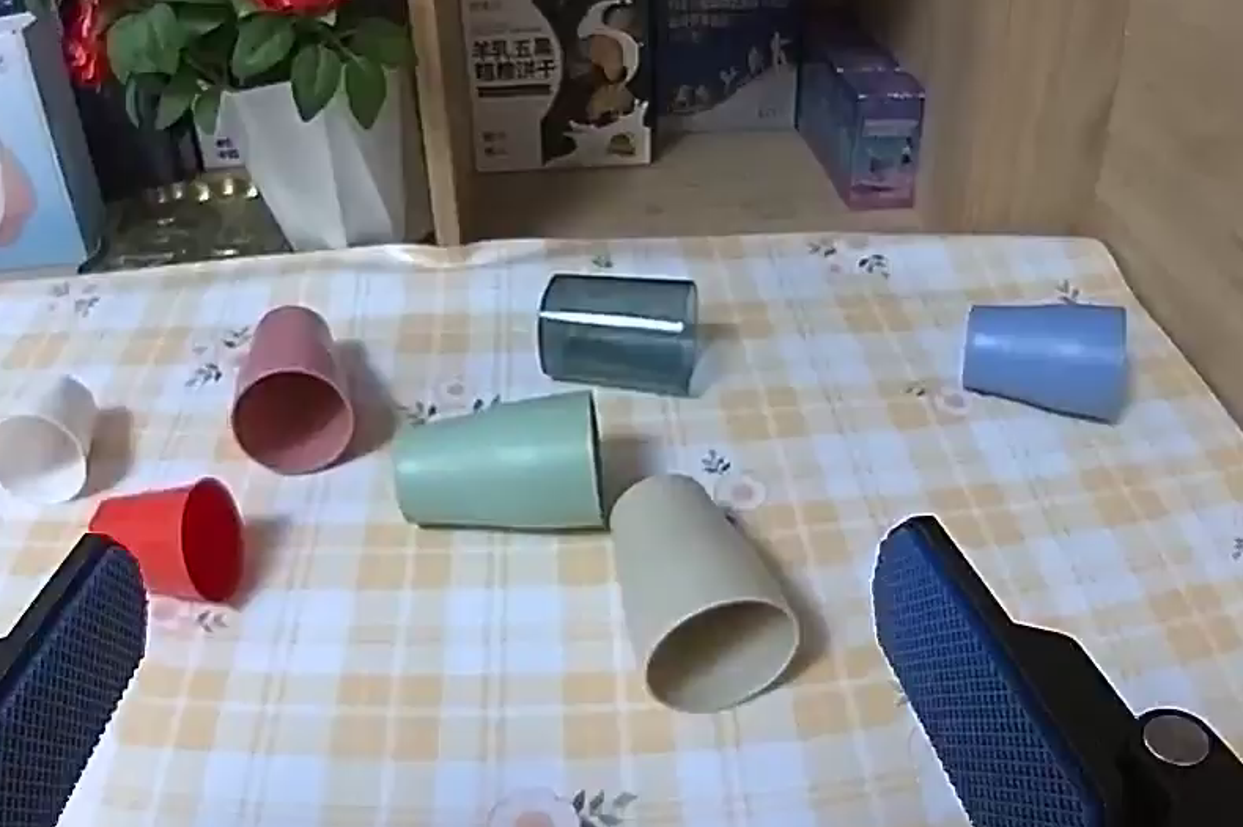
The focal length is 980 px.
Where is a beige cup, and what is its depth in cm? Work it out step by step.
Pixel: (730, 657)
Edge pixels: (625, 615), (768, 567)
Apparent size = sqrt((768 - 625)**2 + (615 - 567)**2) = 151 px
Real size ~ 6.6 cm
Depth = focal length * real size / apparent size = 980 * 6.6 / 151 = 42.8 cm
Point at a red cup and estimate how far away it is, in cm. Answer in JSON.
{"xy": [188, 536], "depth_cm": 46.9}
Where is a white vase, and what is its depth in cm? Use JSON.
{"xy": [337, 183], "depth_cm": 74.4}
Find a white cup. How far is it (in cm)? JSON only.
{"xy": [40, 445], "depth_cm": 54.6}
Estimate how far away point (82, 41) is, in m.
0.67
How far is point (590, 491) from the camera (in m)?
0.48
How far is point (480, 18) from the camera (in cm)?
87.2
